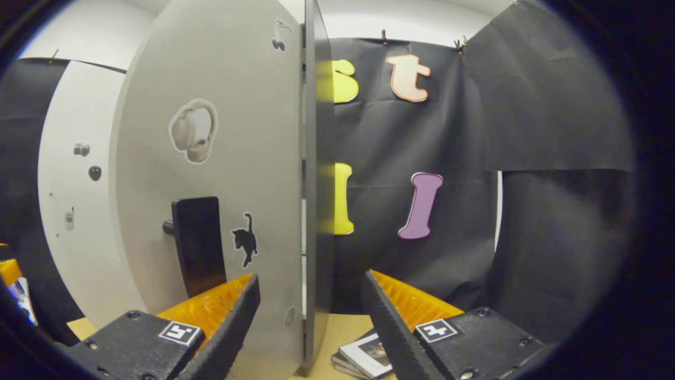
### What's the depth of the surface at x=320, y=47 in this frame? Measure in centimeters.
34.2 centimeters

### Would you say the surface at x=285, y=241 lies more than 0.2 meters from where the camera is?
yes

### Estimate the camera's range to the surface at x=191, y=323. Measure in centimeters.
6.7 centimeters

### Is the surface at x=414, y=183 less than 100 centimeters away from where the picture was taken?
yes

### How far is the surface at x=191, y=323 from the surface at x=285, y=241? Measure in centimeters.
20.3 centimeters

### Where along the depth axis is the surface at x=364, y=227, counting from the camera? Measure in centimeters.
82.7 centimeters

